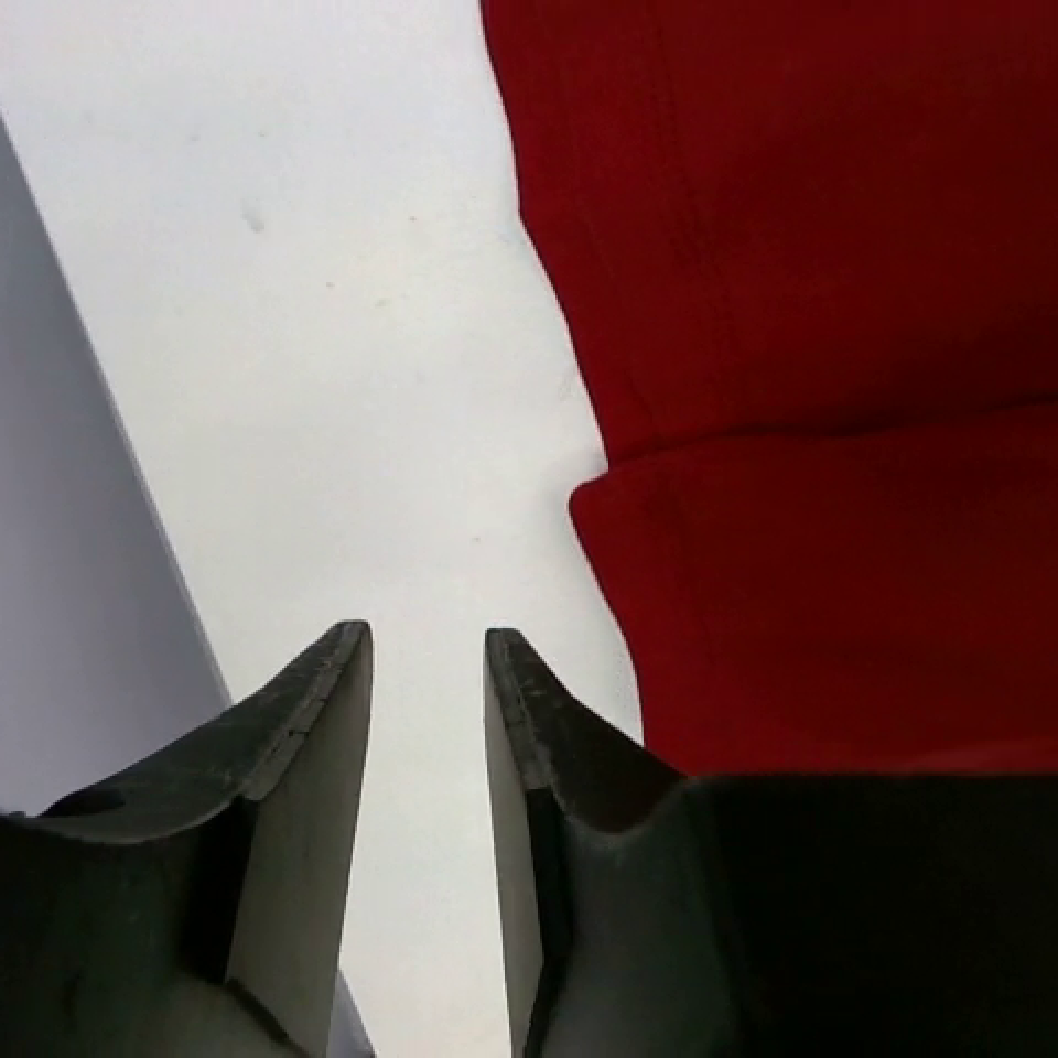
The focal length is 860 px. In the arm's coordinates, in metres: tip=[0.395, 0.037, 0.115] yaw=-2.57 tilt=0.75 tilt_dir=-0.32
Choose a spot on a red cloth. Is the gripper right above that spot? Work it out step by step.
Red cloth: at (856, 236)
Where the gripper would land: (610, 514)
Offset right in the picture ~ 0.049 m
Offset up in the picture ~ 0.067 m
Picture right, in the arm's axes = (cos(yaw), sin(yaw)) = (cos(-2.57), sin(-2.57)) = (-0.841, -0.541)
Picture up, in the arm's axes = (-sin(yaw), cos(yaw)) = (0.541, -0.841)
Move = offset right * picture right + offset up * picture up = 0.049 * (-0.841, -0.541) + 0.067 * (0.541, -0.841) = (-0.005, -0.083) m
New position = tip + move = (0.395, 0.037) + (-0.005, -0.083) = (0.390, -0.046) m
Distance to move = sqrt((-0.005)**2 + (-0.083)**2) = 0.083 m
Lined up (within 0.02 m)? 0.083 >= 0.02, so no
